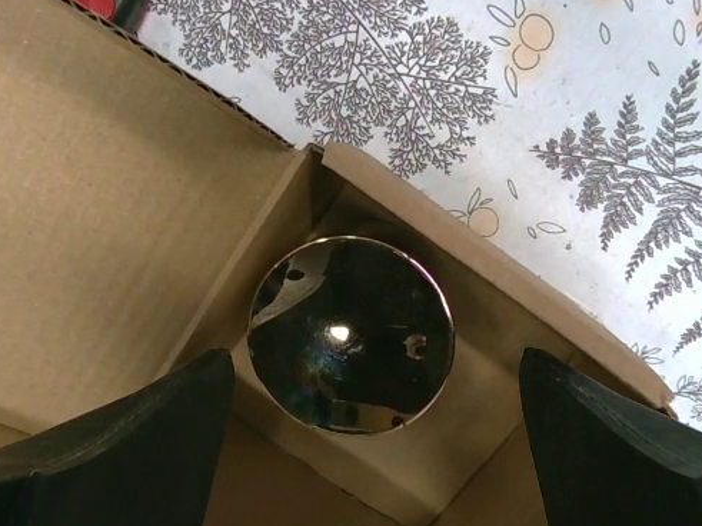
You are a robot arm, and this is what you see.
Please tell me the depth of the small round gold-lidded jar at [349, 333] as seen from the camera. about 5.7 inches
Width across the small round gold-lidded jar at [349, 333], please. about 2.1 inches
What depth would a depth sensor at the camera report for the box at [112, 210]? about 4.9 inches
